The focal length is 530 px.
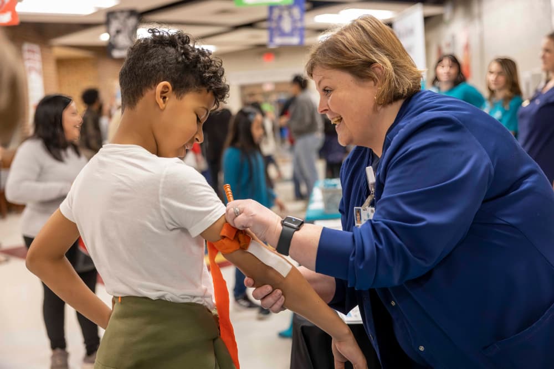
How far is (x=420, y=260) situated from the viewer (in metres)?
1.11

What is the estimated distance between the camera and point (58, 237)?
1327mm

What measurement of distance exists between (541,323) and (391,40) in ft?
2.53

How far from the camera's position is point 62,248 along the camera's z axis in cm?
134

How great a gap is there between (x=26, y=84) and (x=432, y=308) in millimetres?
10363

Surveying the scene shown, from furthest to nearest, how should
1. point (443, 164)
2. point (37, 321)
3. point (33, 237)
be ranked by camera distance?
point (37, 321)
point (33, 237)
point (443, 164)

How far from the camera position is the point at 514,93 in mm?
4789

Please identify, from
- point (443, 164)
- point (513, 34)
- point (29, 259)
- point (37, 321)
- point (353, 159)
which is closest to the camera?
point (443, 164)

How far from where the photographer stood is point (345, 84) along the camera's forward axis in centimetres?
134

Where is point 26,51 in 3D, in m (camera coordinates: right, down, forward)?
(-5.03, -2.67, 10.55)

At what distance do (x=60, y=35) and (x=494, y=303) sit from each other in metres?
12.3

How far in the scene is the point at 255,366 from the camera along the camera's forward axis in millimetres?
3178

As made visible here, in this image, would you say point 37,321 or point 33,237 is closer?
point 33,237

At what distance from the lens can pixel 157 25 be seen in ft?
4.28

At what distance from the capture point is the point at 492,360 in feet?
3.96

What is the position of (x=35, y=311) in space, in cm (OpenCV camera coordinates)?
(-202, 106, 440)

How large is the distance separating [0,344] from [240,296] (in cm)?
175

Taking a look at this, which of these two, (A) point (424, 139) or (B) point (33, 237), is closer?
(A) point (424, 139)

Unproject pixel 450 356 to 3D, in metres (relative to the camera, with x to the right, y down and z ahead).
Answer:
(0.41, 0.41, 1.24)

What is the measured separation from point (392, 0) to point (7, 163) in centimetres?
829

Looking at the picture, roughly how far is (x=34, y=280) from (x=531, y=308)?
16.7 feet

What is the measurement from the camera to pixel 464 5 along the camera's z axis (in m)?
11.0

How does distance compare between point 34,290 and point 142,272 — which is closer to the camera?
point 142,272
